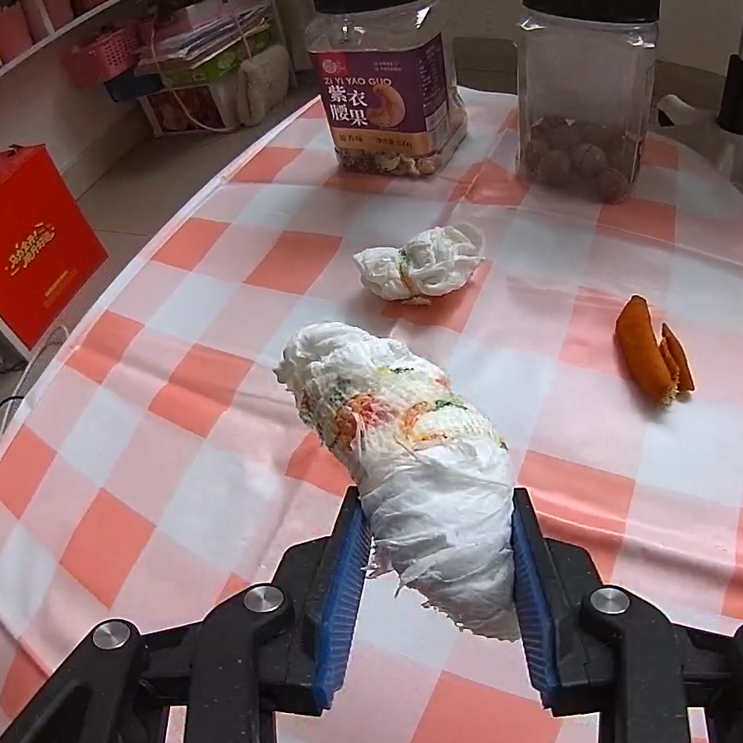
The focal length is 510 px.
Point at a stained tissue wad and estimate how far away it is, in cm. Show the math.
Pixel: (428, 464)
Endpoints: (364, 506), (500, 437)
Span in the image = √((500 − 364)² + (506 − 437)²) = 153 px
True span ≈ 3.4 cm
Distance from the camera = focal length × true span ÷ span in the image = 510 × 3.4 ÷ 153 = 11.3 cm
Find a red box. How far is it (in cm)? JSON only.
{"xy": [17, 217], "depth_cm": 63.3}
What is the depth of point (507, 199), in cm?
35.4
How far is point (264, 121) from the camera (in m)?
1.09
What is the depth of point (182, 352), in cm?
31.0
